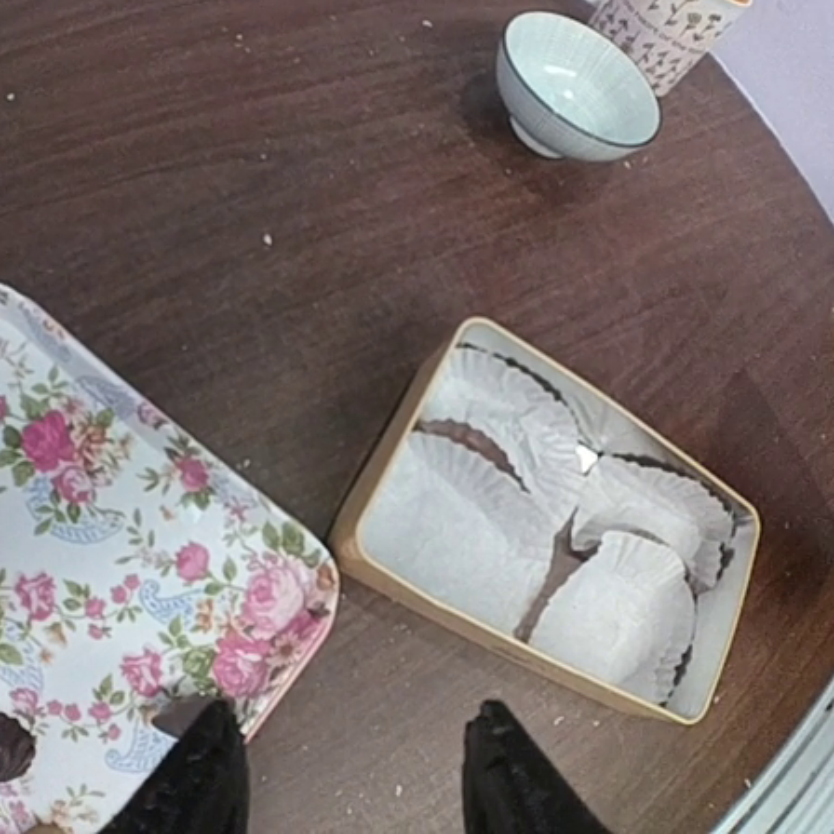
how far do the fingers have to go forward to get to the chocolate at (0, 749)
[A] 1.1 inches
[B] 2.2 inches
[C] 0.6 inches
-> B
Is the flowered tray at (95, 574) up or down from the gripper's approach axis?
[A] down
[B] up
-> A
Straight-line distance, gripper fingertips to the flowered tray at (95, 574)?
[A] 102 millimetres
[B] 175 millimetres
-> B
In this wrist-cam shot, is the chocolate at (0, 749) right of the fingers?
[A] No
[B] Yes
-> A
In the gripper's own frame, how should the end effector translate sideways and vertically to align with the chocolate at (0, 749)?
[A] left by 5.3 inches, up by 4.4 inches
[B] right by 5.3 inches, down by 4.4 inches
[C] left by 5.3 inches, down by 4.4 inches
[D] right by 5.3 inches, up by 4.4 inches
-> C
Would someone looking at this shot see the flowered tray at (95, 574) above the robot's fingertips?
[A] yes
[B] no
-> A
